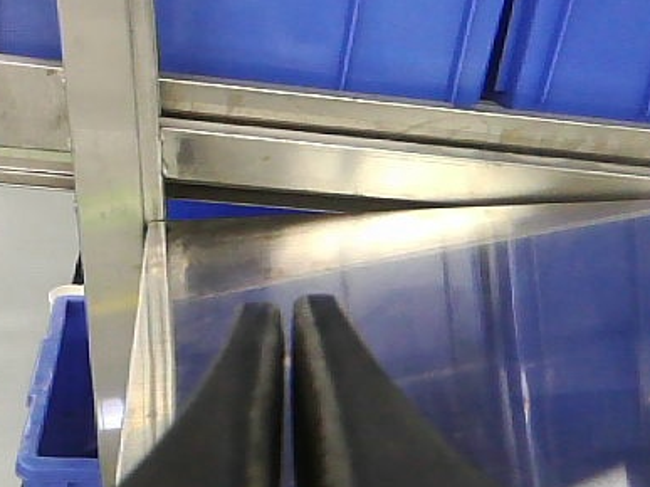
Need depth of pixel [88, 229] from the camera.
Answer:
61.3 centimetres
Need depth of pixel [634, 54] from the camera.
Answer:
72.7 centimetres
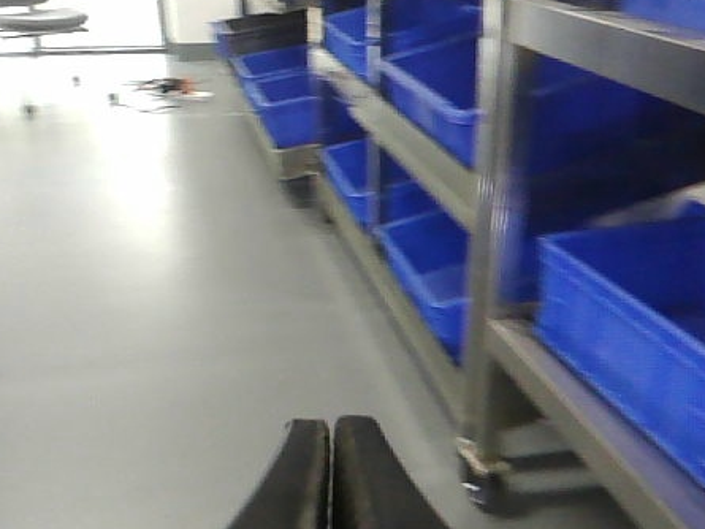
Need depth of pixel [346, 512] from the camera.
Answer:
9.6 centimetres
Need depth of pixel [499, 493] from the camera.
Answer:
141.0 centimetres
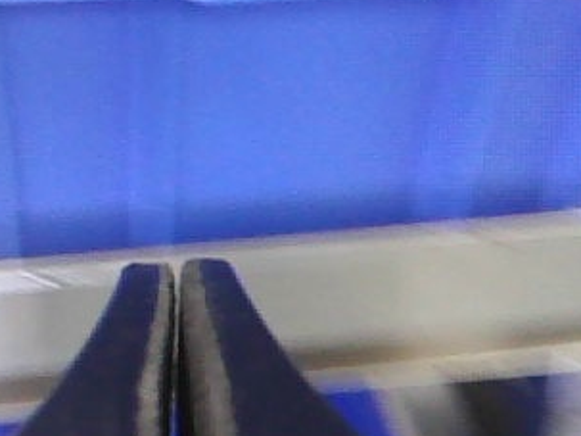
Need depth of the metal rail at [422, 281] from the camera.
Answer:
49.1 centimetres
Need depth of pixel [206, 283] from the camera.
Answer:
11.0 centimetres
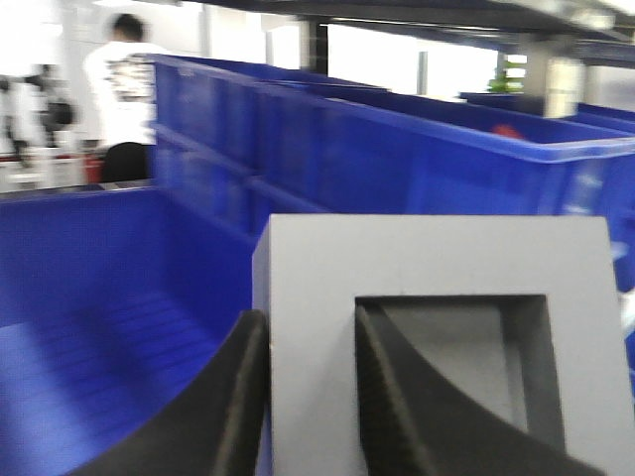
Need depth of the blue bin at [89, 297] from the camera.
Answer:
67.6 centimetres
Need depth of pixel [585, 324] from the camera.
Answer:
11.7 centimetres
